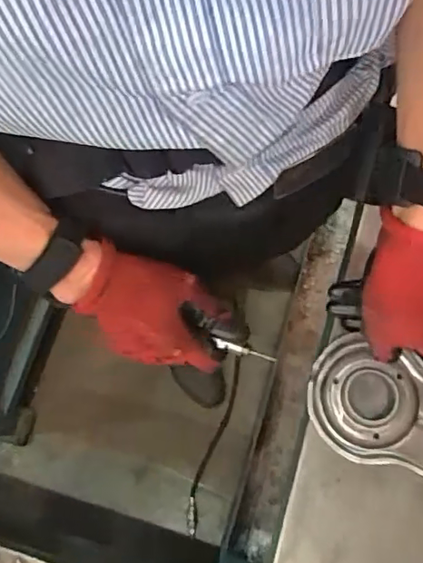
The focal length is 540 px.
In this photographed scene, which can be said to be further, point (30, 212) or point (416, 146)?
point (30, 212)

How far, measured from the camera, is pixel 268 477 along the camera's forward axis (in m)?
0.998

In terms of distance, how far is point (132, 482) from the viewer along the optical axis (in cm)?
114.7

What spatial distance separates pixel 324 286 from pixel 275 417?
28.1 centimetres

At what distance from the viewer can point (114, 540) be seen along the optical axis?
1147 millimetres

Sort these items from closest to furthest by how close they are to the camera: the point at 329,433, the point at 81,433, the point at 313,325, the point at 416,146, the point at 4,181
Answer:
the point at 416,146, the point at 4,181, the point at 329,433, the point at 313,325, the point at 81,433

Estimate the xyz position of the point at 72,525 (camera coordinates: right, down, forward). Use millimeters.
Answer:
(-295, 515, 1149)

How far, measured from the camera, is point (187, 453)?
1171mm

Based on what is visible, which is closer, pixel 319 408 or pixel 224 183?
pixel 224 183

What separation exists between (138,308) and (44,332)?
809mm

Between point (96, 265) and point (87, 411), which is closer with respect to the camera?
point (96, 265)

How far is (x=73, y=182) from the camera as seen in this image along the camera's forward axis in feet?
1.178

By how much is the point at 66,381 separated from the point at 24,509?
273 millimetres

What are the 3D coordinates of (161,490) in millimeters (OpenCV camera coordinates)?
(-107, 441, 1145)

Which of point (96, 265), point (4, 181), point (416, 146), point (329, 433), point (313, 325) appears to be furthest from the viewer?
point (313, 325)

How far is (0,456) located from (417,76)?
117.3cm

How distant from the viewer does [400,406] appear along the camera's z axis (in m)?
0.445

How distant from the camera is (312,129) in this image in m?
0.345

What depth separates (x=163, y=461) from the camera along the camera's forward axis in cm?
116.7

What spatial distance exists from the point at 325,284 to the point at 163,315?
29.29 inches

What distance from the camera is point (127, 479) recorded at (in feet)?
3.785

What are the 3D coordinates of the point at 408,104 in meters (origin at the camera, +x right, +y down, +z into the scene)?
(0.117, -0.105, 0.315)

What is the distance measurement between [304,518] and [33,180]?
1.108 ft
